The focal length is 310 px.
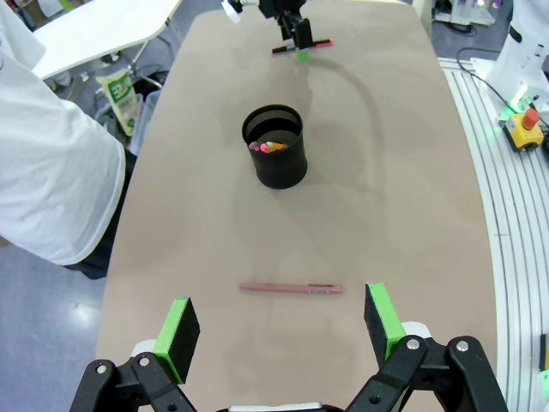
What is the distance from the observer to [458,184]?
43.6 centimetres

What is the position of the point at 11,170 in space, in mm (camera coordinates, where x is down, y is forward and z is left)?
(-75, 395, 463)

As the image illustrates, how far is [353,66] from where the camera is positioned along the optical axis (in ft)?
1.858

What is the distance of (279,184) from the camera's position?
0.464m

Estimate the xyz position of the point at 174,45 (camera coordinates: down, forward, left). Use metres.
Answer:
(-1.340, 2.148, 0.824)

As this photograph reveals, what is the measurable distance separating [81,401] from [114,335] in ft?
1.391

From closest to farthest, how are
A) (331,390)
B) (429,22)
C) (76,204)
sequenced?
(331,390) → (76,204) → (429,22)

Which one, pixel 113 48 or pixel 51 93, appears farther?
pixel 113 48

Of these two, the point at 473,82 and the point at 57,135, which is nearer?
the point at 57,135

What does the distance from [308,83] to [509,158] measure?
1.645ft

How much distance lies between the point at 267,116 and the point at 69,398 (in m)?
1.856

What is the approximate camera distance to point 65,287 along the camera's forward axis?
151.7 centimetres

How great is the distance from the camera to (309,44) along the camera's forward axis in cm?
51.2

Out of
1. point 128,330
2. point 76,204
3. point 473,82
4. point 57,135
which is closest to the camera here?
point 128,330

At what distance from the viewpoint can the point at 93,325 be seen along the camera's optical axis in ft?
4.607

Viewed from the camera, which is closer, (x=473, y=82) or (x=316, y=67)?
(x=316, y=67)

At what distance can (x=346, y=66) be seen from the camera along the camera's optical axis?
0.570 metres

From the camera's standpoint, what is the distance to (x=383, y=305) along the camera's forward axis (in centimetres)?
11.6

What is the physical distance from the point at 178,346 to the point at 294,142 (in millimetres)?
317

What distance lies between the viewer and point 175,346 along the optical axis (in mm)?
112

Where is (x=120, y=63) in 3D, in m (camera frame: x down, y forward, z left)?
(-1.217, 2.104, 1.277)

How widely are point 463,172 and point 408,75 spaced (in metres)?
0.234

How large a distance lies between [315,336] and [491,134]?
0.626m
